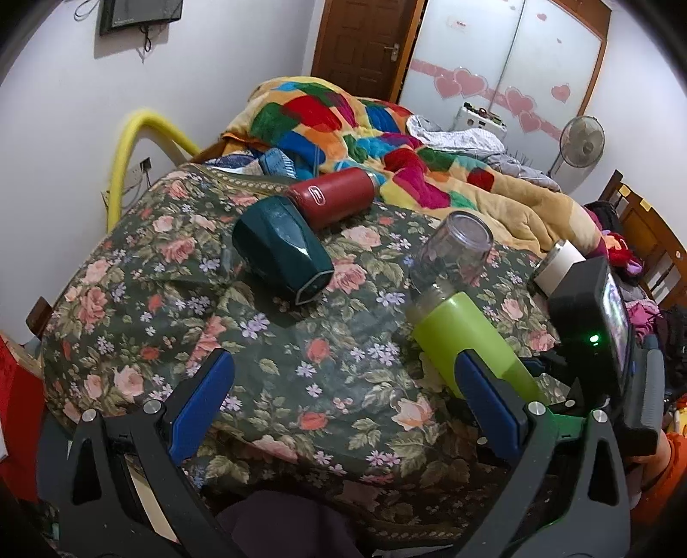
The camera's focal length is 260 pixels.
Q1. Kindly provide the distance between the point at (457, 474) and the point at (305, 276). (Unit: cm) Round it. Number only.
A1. 22

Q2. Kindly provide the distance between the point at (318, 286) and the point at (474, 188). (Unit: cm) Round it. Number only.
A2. 64

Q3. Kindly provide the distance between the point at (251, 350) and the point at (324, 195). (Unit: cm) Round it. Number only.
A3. 18

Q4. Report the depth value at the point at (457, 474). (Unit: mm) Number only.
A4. 162

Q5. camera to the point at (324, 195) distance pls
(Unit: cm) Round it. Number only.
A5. 28

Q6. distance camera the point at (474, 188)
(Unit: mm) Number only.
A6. 660

